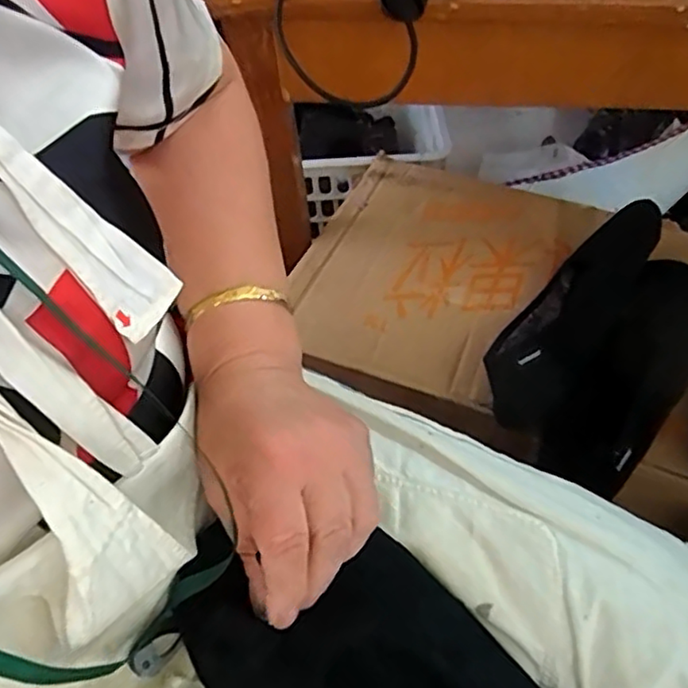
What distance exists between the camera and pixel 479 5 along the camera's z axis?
0.47 meters

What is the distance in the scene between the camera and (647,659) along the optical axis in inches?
12.29

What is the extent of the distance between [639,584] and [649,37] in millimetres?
410

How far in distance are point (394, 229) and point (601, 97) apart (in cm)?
26.8

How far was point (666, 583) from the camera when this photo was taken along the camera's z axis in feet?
1.06

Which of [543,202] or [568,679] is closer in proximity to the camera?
[568,679]

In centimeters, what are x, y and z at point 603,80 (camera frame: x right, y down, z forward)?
(22.3, -22.6, 50.9)

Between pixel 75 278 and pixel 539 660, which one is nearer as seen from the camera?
pixel 75 278

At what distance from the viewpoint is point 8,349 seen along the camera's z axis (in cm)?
19.9

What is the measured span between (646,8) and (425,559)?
433mm

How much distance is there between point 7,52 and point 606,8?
1.435 feet

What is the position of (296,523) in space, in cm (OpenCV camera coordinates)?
(-2.0, 7.7, 28.0)

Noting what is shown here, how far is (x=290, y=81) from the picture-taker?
0.56 meters

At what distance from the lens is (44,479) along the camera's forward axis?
212mm

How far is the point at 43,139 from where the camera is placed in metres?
0.20

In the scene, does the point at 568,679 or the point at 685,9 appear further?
the point at 685,9

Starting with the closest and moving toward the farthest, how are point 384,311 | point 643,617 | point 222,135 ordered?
point 643,617, point 222,135, point 384,311

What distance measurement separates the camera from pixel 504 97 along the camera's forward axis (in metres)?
0.54

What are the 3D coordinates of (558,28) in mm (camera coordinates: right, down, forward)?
(172, -253, 474)

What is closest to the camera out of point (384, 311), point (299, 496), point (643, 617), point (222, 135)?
point (299, 496)

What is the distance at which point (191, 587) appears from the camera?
1.036 feet

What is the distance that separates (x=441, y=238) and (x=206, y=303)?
399mm

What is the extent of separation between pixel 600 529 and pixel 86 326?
28.6cm
